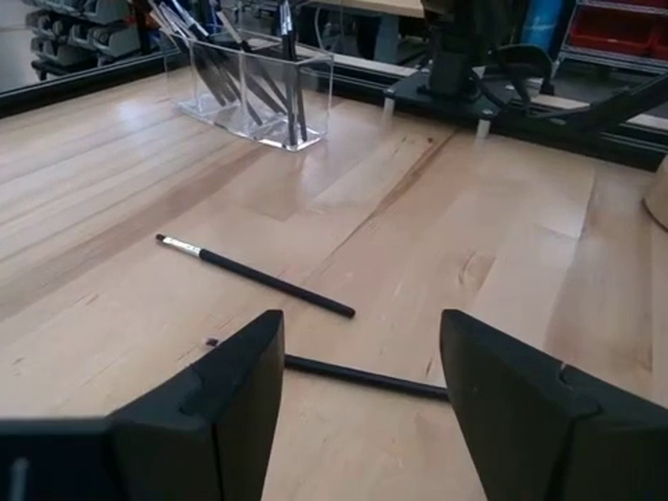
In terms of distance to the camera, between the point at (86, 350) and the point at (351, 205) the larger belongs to the point at (351, 205).
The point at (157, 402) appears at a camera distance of 6.3 centimeters.
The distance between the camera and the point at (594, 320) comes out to 25.6 centimeters.
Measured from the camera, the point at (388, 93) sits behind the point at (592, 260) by 19.5 centimeters.
